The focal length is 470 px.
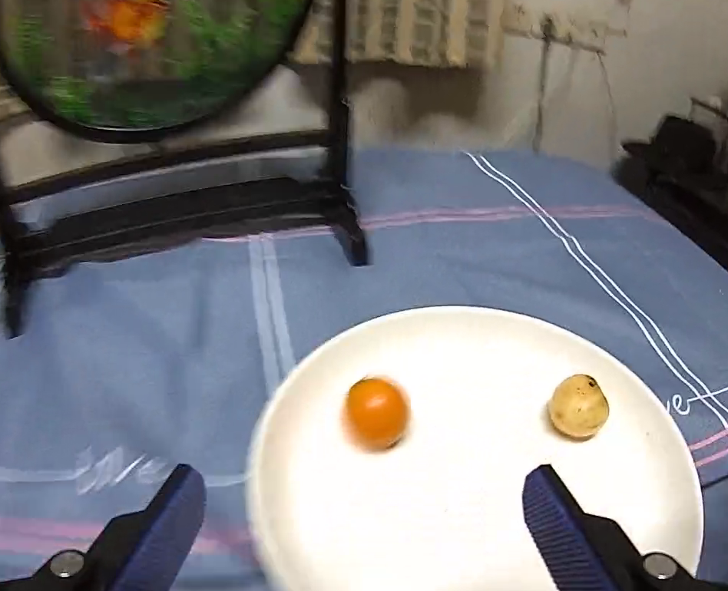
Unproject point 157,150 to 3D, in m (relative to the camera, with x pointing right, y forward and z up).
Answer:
(-0.188, 0.390, 0.136)

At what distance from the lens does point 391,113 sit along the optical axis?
1.078 meters

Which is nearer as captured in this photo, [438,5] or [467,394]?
[467,394]

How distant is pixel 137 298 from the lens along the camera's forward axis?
370 millimetres

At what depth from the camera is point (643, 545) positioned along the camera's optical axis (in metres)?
0.203

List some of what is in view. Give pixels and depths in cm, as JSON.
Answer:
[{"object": "black stand", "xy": [163, 9], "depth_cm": 31.8}, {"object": "orange", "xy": [375, 414], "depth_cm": 24.8}, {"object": "white plate", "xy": [478, 585], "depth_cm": 19.6}, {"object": "yellow-brown fruit", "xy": [579, 406], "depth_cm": 25.1}]

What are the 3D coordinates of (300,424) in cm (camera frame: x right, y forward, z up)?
(-3.5, 25.5, -7.1)

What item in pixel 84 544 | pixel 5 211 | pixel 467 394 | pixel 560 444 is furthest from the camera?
pixel 5 211

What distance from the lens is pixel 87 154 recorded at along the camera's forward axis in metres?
0.930

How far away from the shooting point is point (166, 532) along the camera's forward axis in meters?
0.083

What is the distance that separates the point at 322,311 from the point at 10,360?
0.271m

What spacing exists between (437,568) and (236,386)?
174mm

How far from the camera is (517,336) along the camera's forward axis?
1.039 ft

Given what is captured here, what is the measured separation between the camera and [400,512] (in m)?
0.230

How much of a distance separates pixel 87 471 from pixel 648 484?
13.38 inches

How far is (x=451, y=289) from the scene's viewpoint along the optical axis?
401 mm

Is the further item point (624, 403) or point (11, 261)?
point (11, 261)

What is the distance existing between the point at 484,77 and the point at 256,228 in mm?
854
